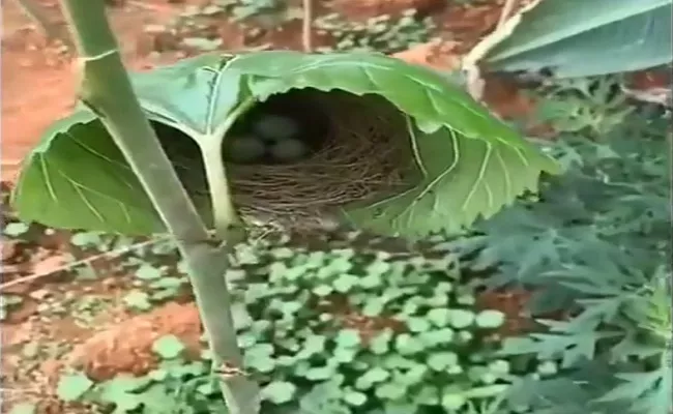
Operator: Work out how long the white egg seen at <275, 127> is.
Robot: Around 16 mm
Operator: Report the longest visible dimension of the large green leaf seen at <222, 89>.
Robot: Around 174 mm
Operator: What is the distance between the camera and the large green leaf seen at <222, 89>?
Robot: Around 507 mm
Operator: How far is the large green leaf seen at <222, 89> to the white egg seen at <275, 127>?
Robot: Around 59 mm
